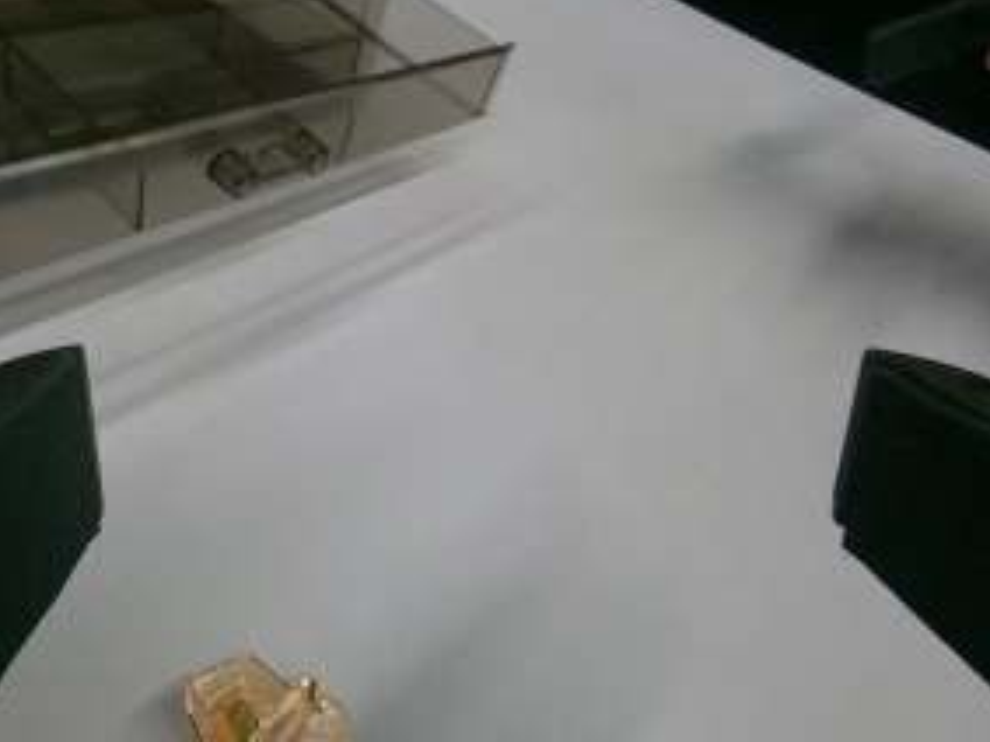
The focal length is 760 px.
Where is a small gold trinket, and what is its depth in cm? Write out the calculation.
Position in the image: (267, 708)
Endpoints: (183, 698), (330, 698)
Size in the image = 330 − 183 = 147 px
Actual size ≈ 2.9 cm
Depth = focal length × actual size ÷ size in the image = 760 × 2.9 ÷ 147 = 15.0 cm
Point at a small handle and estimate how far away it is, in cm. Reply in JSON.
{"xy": [271, 162], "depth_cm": 20.5}
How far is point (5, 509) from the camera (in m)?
0.07
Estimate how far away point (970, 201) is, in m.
0.44
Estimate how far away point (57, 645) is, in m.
0.15
